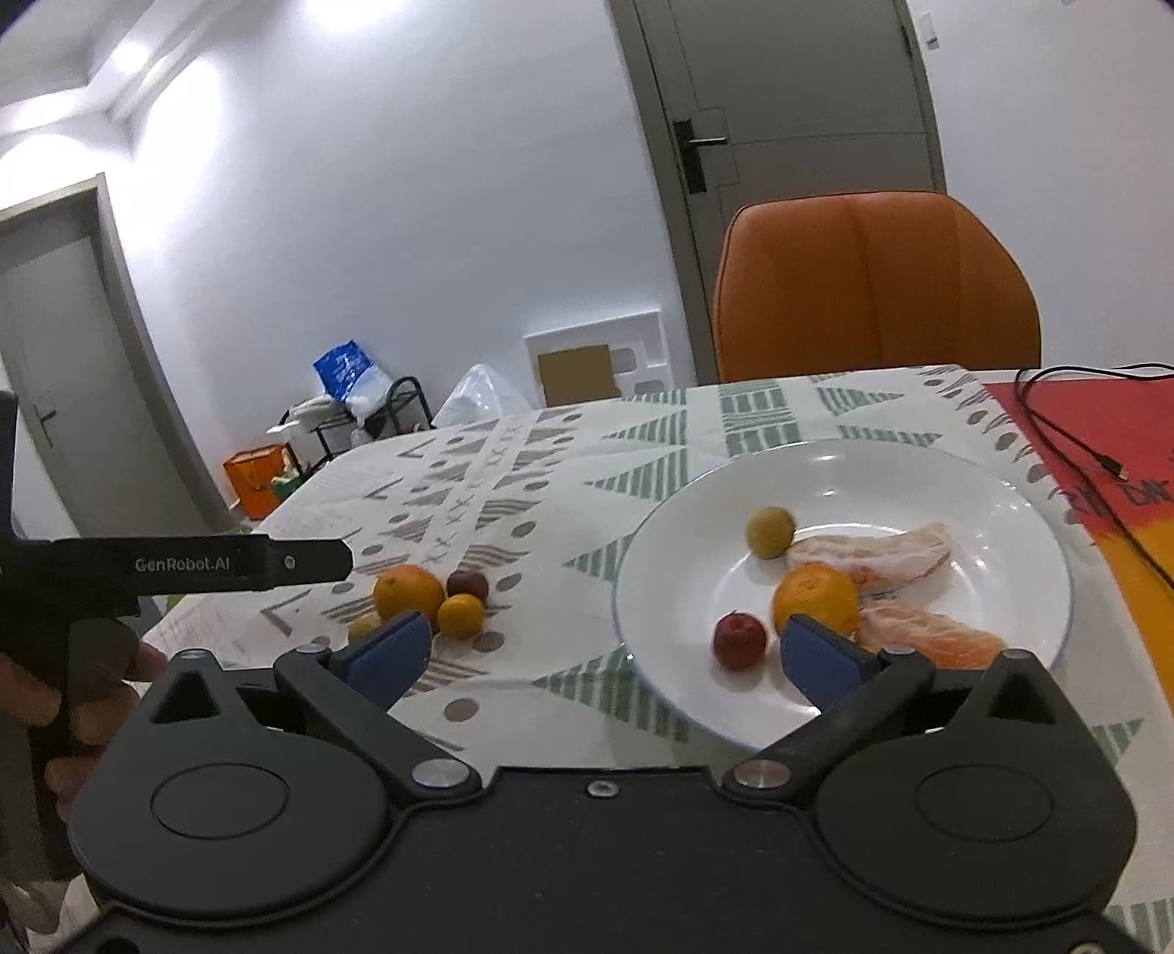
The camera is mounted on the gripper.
> What does the yellow-green fruit at pixel column 771, row 533 measure across? Tell me briefly.
It's about 2.6 cm across.
> For my depth test, please say which of the yellow-green fruit at pixel column 771, row 533 and the red fruit at pixel column 739, row 639 is the farther object. Tell me briefly.
It's the yellow-green fruit.
> From the yellow-green fruit at pixel column 771, row 533, how far is the red fruit at pixel column 739, row 639? Tell me briefly.
7.4 cm or so.
> How far does the white plate lie from the point of view of this shot? Tell me briefly.
That's 26.4 cm.
